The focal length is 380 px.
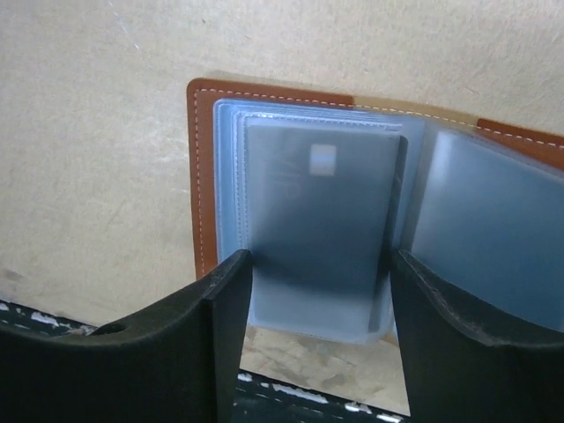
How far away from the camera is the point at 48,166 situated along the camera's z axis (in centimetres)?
17.1

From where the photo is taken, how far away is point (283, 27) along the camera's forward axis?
129 millimetres

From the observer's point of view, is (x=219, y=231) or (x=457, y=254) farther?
(x=219, y=231)

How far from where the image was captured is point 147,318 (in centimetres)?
8.5

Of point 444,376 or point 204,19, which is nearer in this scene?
point 444,376

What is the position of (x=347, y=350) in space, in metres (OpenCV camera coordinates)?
(0.032, 0.066, 0.180)

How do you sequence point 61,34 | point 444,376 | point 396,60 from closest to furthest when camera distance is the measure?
point 444,376, point 396,60, point 61,34

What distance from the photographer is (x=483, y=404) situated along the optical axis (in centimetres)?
5.9

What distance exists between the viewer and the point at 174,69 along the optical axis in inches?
5.61

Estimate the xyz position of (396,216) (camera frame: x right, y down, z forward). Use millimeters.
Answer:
(44, 2, 142)

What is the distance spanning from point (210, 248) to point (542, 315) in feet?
0.459

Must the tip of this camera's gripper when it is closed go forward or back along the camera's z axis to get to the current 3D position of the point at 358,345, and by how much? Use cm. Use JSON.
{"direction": "forward", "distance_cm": 2.8}

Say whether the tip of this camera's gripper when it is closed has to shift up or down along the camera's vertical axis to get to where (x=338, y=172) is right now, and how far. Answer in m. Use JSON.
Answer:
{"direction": "up", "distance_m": 0.032}

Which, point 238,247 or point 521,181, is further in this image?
point 238,247

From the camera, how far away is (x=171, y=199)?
0.541 ft

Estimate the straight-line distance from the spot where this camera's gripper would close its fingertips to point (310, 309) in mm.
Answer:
29

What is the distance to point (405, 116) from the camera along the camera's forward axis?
5.15 inches

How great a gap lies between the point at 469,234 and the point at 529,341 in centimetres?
8.7

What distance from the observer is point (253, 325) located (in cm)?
17.7

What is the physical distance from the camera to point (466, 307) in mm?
83

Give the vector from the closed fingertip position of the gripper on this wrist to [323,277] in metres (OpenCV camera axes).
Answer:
(0.002, 0.009, 0.008)

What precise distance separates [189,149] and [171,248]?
0.155ft

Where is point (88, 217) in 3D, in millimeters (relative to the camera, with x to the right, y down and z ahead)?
(-84, 3, 177)

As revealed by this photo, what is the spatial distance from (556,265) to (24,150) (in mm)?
218

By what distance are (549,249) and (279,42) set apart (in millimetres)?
124

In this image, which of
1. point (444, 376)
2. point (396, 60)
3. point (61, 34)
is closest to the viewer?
point (444, 376)

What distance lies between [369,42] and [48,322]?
0.664ft
